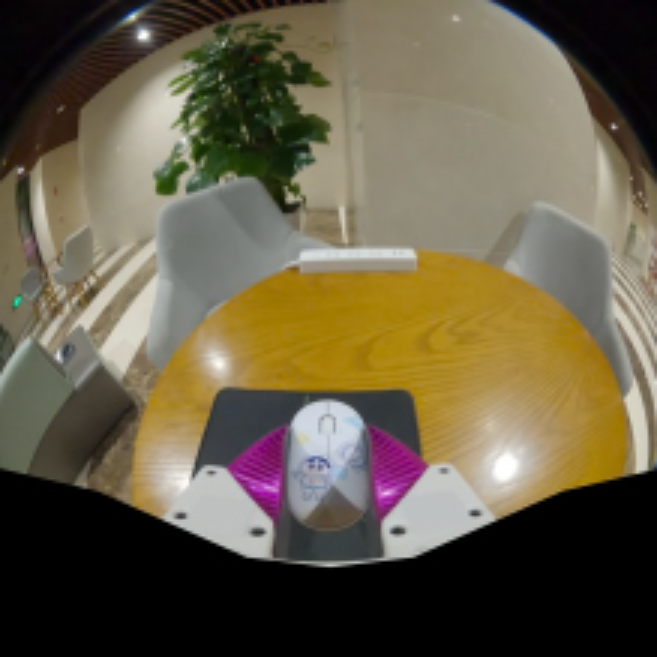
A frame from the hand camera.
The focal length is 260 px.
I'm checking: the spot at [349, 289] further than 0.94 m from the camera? Nope
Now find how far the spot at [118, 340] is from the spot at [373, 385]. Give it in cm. Around 219.8 cm
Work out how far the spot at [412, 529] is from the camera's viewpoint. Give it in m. Around 0.060 m
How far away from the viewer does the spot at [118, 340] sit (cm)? Around 161.8 cm
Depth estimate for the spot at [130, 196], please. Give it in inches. Around 116.9 in
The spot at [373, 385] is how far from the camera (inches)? Around 12.4 in
